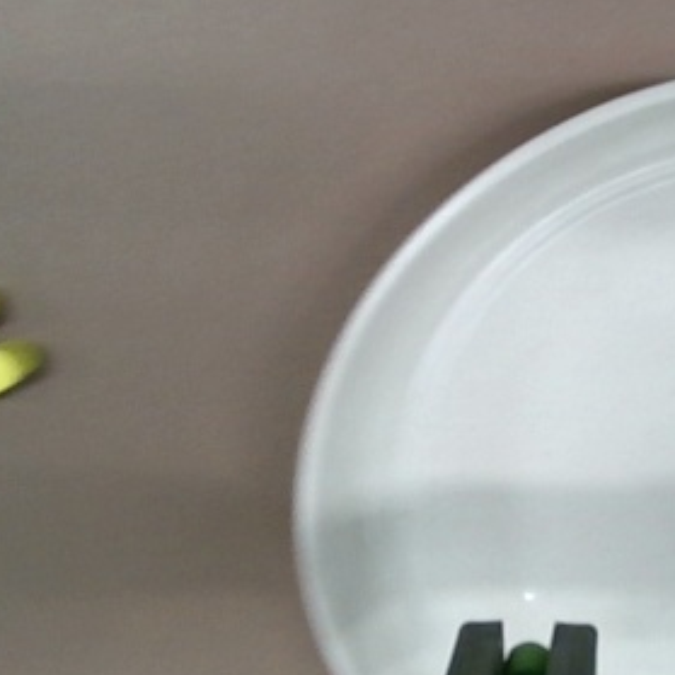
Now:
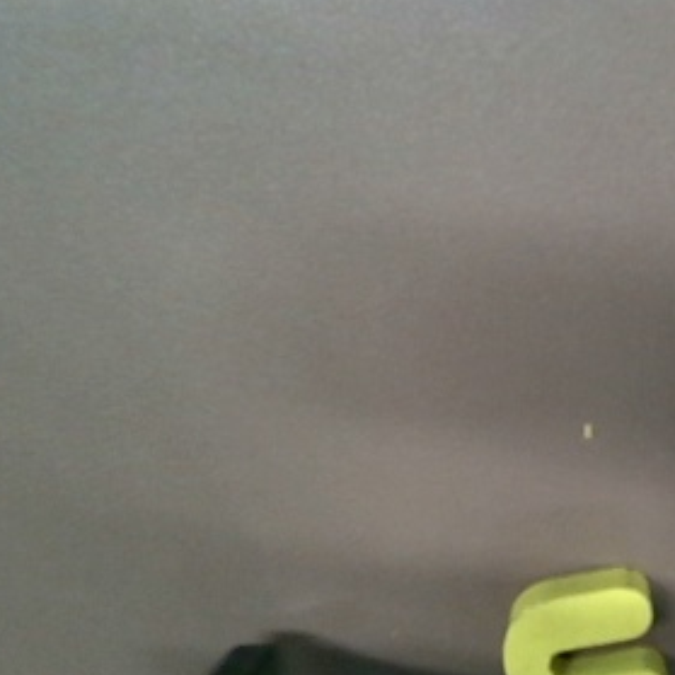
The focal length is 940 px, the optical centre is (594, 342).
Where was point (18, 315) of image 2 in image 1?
out of view
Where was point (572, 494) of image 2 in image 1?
out of view
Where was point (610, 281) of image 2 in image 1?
out of view
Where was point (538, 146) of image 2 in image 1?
out of view
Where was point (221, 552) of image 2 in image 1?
out of view
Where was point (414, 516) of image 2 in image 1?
out of view
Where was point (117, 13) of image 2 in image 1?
out of view
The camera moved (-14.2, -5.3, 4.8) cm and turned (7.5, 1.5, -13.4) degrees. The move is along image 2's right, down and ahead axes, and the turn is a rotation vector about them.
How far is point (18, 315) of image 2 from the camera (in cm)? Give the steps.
Match in image 1: out of view, so can't triangulate
Estimated depth ~ 14.1 cm
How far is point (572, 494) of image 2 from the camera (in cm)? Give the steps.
Match in image 1: out of view, so can't triangulate
Estimated depth ~ 14.6 cm
